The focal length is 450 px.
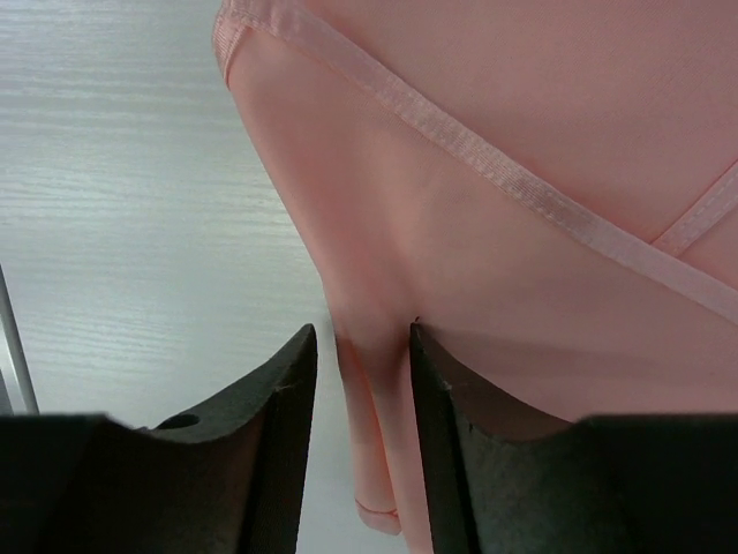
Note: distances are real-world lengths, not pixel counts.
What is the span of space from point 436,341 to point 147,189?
113 mm

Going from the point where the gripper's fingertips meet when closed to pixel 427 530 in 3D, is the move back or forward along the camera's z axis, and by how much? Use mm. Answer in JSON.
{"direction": "forward", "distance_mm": 20}

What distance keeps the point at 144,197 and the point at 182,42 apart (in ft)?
0.18

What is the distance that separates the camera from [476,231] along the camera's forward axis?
0.426 feet

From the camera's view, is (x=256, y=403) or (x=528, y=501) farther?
(x=256, y=403)

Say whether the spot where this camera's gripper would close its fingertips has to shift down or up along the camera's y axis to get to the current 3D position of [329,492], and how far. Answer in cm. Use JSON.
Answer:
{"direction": "down", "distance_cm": 6.7}

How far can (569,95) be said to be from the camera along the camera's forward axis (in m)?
0.12

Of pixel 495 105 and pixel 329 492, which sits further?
pixel 329 492

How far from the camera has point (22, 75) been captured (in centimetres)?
15.2

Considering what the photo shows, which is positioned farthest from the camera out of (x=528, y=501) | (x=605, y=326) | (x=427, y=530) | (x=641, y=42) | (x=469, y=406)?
(x=427, y=530)

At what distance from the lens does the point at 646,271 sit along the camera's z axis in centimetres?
12.5

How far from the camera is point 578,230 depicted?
123 mm

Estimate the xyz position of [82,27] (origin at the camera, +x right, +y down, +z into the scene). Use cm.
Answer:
(-9.1, -8.0, 14.2)

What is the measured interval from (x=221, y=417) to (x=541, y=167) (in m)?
0.10

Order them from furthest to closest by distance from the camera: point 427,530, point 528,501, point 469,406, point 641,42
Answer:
point 427,530 → point 641,42 → point 469,406 → point 528,501

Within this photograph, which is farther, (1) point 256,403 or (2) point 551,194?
(2) point 551,194

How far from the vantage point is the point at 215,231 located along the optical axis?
0.16 metres

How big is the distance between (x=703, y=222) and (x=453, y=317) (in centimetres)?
7.2

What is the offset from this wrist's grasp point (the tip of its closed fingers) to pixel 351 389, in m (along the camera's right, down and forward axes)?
(-0.003, 0.017, 0.005)

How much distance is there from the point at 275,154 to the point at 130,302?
9.2 centimetres

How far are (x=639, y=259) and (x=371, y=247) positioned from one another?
76mm

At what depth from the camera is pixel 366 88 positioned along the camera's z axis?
123 millimetres

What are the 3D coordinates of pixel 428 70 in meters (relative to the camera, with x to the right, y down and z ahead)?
(0.016, -0.055, 0.119)

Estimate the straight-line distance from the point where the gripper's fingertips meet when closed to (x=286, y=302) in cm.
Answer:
3.1

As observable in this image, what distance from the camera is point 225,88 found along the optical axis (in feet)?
0.46

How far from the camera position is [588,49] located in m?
0.11

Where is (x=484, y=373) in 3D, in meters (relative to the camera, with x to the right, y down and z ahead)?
(0.038, 0.031, 0.146)
